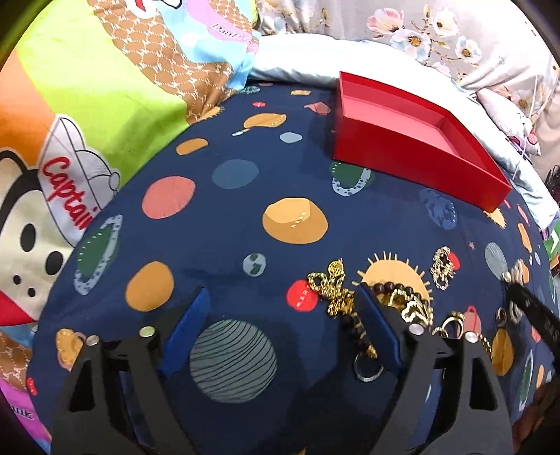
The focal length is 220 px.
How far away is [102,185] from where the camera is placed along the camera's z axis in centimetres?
14.8

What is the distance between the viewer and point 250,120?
9.72 inches

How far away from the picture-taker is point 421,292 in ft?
0.413

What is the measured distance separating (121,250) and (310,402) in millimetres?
160

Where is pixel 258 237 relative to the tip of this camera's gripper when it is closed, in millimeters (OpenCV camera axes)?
(-15, -28, 13)

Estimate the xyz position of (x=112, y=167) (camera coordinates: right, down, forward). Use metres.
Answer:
(-0.158, -0.057, 0.152)

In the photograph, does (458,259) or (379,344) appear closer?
(379,344)

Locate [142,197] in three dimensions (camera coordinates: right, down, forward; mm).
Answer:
(-121, -26, 161)

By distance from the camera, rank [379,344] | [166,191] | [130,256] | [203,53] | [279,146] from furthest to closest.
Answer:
[203,53] → [279,146] → [166,191] → [130,256] → [379,344]

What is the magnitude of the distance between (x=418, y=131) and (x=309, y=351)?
36.7 cm

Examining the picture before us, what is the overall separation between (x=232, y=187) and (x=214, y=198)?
18 millimetres

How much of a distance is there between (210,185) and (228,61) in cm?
26.1

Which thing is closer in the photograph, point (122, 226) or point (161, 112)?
point (122, 226)

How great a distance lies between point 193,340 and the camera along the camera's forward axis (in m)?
0.085

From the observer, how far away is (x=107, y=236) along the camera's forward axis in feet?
0.437

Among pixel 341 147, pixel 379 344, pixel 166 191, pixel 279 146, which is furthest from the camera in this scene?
pixel 279 146

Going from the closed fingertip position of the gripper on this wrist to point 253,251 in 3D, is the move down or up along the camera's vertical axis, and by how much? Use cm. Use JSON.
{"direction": "up", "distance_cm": 1.9}

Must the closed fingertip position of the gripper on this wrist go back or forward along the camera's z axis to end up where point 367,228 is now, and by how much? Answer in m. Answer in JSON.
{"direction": "forward", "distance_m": 0.025}

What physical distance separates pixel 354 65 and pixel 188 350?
0.611m

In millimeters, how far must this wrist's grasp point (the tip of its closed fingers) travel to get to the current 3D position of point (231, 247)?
39

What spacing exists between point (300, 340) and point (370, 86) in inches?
15.97

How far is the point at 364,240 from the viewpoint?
14.9 cm

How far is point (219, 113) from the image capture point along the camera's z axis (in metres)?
0.263

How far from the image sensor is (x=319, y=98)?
1.017ft

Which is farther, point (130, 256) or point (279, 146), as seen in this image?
point (279, 146)

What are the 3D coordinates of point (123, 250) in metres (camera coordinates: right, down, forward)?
(-0.116, 0.017, 0.128)

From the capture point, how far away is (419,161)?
172 millimetres
